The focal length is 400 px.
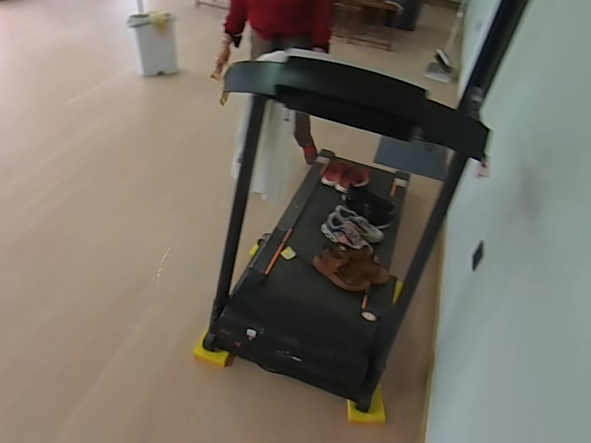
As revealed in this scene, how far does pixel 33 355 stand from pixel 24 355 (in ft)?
0.113

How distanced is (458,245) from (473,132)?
33.51 inches

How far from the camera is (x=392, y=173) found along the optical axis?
2.607m

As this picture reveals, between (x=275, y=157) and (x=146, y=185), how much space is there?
53.85 inches

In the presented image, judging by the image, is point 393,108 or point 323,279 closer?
point 393,108

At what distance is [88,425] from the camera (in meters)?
1.571

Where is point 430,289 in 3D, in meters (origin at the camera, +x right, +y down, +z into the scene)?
(0.645, 0.327, 1.893)

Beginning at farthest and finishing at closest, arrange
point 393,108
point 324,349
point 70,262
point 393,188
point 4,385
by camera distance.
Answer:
point 393,188 > point 70,262 > point 4,385 > point 324,349 > point 393,108

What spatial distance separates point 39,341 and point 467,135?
191.9 cm

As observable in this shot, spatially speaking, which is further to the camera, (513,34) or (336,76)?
(513,34)

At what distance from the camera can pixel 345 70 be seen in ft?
2.845

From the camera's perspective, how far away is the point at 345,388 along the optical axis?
1.514 m

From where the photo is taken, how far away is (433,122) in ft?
4.177

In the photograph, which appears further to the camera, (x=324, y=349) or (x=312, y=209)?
(x=312, y=209)

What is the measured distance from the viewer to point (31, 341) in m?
1.744

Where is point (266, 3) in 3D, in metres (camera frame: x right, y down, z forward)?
(-0.150, -1.149, 2.081)

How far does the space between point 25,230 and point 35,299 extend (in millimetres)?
512

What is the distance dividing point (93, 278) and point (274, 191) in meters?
1.115

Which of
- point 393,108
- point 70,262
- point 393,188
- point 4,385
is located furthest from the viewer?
point 393,188

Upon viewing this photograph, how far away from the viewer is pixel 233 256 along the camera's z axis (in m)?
1.525

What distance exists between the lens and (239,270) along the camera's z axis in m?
2.081

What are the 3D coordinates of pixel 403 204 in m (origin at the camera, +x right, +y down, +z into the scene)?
(0.677, -0.106, 2.476)

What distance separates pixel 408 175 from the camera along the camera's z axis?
2.564 m
